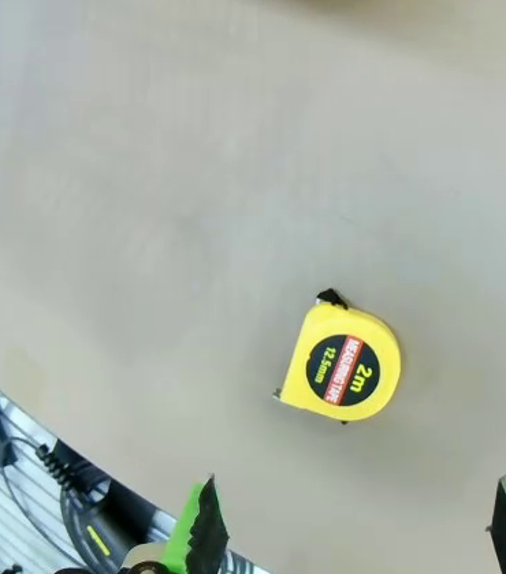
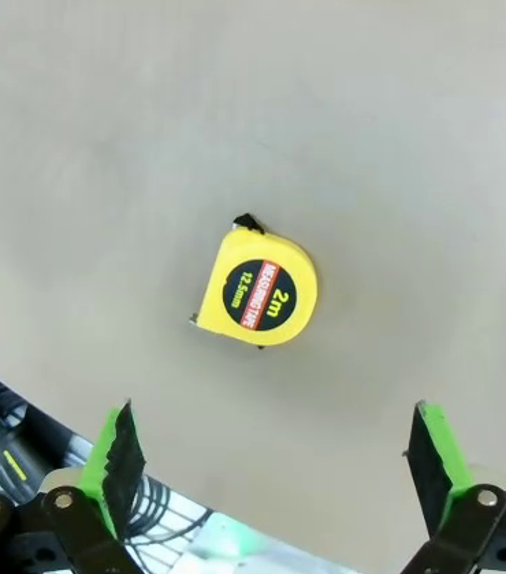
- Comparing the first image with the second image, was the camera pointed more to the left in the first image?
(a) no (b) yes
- b
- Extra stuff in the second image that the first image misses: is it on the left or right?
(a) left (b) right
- b
